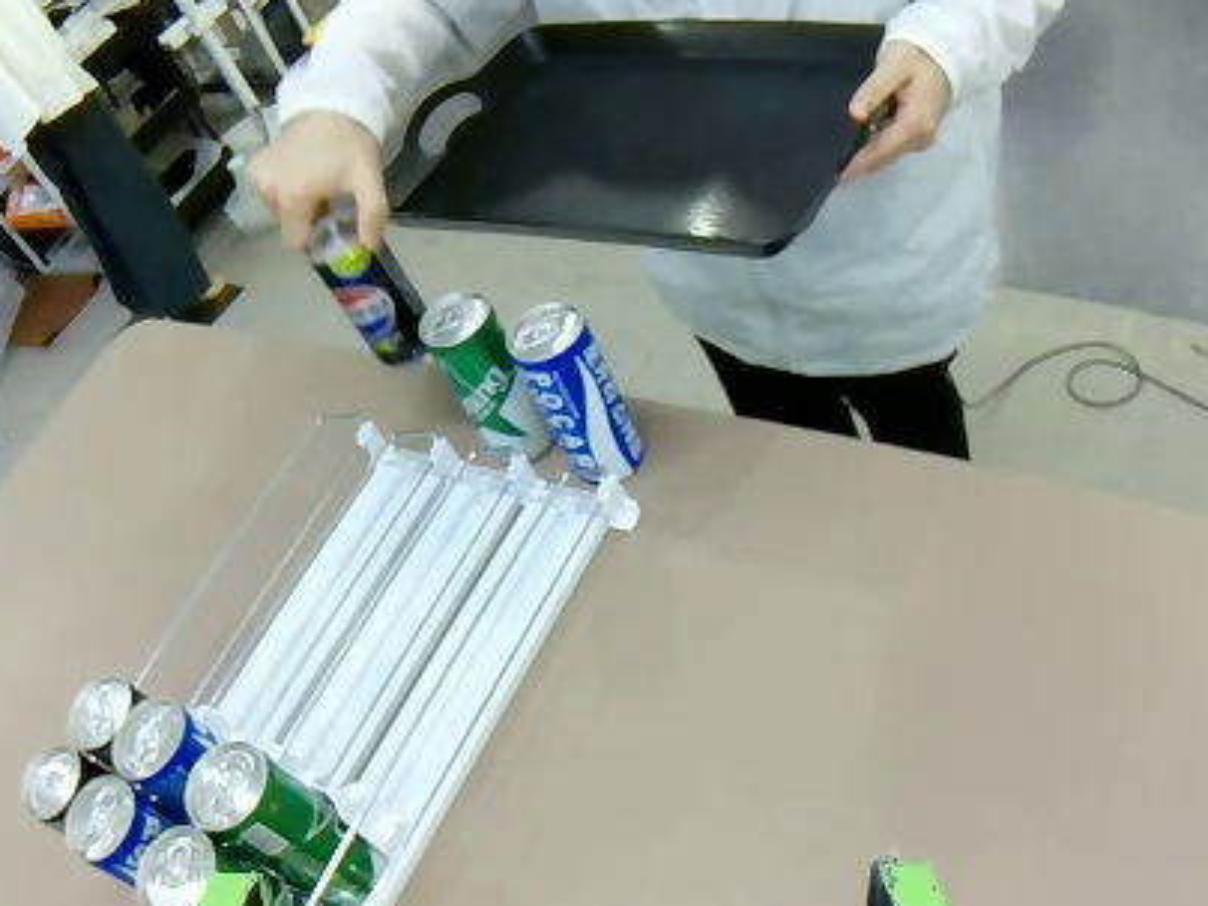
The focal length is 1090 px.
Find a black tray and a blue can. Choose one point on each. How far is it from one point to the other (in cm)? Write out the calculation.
Black tray: pixel (623, 88), depth ≈ 67.2 cm
Blue can: pixel (563, 363), depth ≈ 67.4 cm
Offset across the image ≈ 19.1 cm
Depth offset = 67.4 − 67.2 = 0.2 cm
Total distance = √(offset across the image² + depth offset²) = √(19.1² + 0.2²) = 19.1 cm
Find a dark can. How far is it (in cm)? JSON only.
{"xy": [109, 820], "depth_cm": 54.5}
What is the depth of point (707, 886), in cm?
59.1
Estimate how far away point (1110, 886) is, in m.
0.481
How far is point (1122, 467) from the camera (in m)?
1.549
